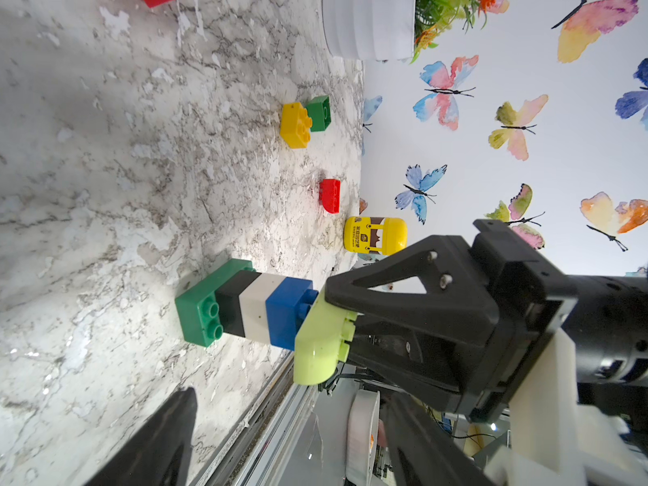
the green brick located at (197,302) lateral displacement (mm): left: 56
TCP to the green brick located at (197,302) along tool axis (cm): 7.3
